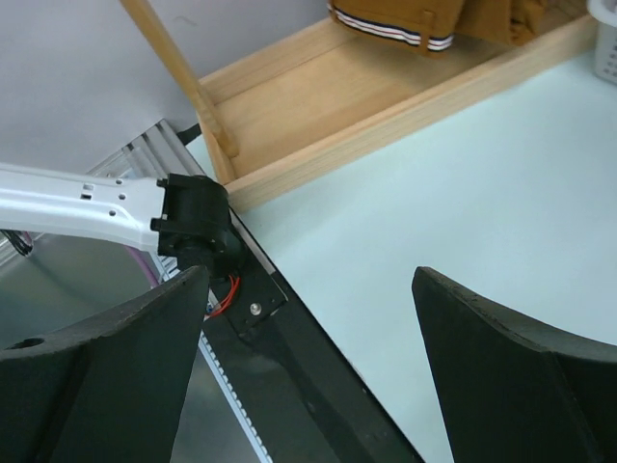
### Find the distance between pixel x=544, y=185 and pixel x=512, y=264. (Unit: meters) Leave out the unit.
0.112

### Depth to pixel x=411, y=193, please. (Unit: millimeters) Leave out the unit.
482

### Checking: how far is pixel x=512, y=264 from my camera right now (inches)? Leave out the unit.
16.3

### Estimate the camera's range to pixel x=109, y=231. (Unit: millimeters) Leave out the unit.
349

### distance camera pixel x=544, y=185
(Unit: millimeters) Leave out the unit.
446

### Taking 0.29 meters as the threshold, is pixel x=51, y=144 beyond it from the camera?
Yep.

